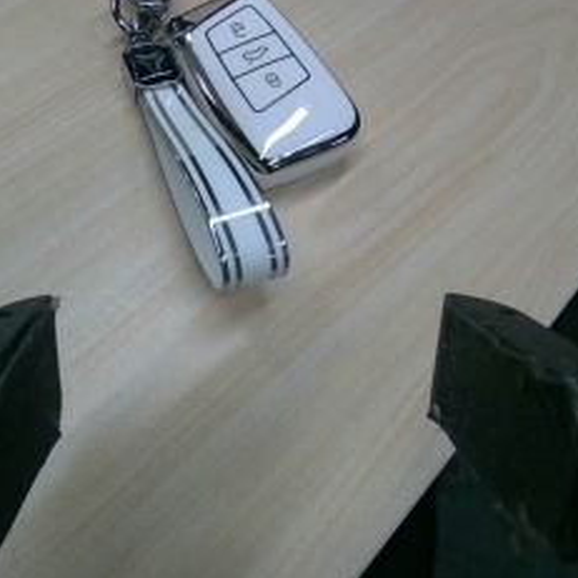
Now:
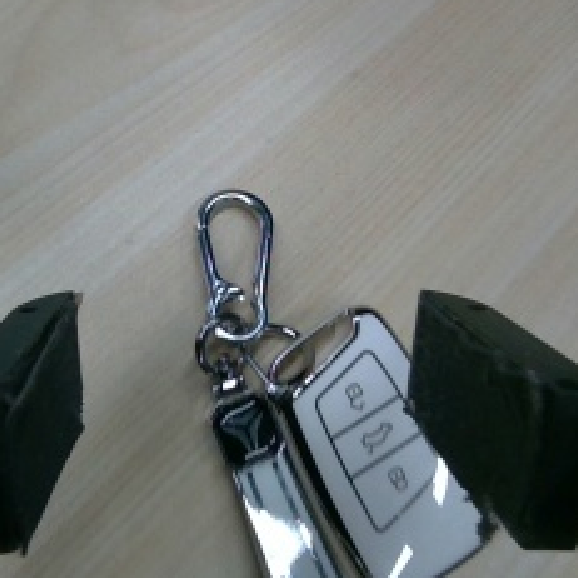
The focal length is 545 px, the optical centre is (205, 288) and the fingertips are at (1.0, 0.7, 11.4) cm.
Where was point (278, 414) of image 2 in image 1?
[177, 51]
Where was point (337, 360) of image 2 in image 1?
[224, 9]
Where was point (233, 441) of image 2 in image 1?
[141, 67]
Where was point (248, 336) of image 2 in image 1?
[154, 3]
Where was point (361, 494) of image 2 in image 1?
[242, 88]
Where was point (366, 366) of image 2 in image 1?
[248, 13]
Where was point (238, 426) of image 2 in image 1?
[145, 60]
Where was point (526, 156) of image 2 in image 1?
out of view
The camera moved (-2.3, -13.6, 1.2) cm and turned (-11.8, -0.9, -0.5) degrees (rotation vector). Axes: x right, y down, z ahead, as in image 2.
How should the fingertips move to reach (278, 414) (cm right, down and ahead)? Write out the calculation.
Match in image 1: (177, 51)
Lens distortion: small
With the camera's turn undone = (177, 51) rotated by (11.8, 0.9, 0.5) degrees = (186, -98)
Shift in y = -98 - 414 = -512 px
Pixels from centre = -98 - 288 = -386 px
Depth = (focal length * move down - pixels from centre * move ahead) / shift = (545 * (-13.6) - (-386) * 1.2) / (-512) = (-7412 - (-463.2)) / (-512) = -6948.8 / (-512) = 13.6 cm
Right of the camera = (x - centre x) * depth / focal length = (278 - 205) * 13.6 / 545 = 1.8 cm
Down from the camera = (y - centre y) * depth / focal length = (414 - 288) * 13.6 / 545 = 3.1 cm
Offset = (right, down, depth) - fingertips = (1.8, 3.1, 13.6) - (1.0, 0.7, 11.4) = (0.8, 2.4, 2.2) cm
Between the fingers? no
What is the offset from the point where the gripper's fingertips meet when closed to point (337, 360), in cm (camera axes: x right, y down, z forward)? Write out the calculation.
Match in image 1: (224, 9)
Lens distortion: small
With the camera's turn undone = (224, 9) rotated by (11.8, 0.9, 0.5) degrees = (239, -152)
Shift in y = -152 - 360 = -512 px
Pixels from centre = -152 - 288 = -440 px
Depth = (focal length * move down - pixels from centre * move ahead) / shift = (545 * (-13.6) - (-440) * 1.2) / (-512) = (-7412 - (-528)) / (-512) = -6884 / (-512) = 13.4 cm
Right of the camera = (x - centre x) * depth / focal length = (337 - 205) * 13.4 / 545 = 3.2 cm
Down from the camera = (y - centre y) * depth / focal length = (360 - 288) * 13.4 / 545 = 1.8 cm
Offset = (right, down, depth) - fingertips = (3.2, 1.8, 13.4) - (1.0, 0.7, 11.4) = (2.2, 1.1, 2.0) cm
Between the fingers? no
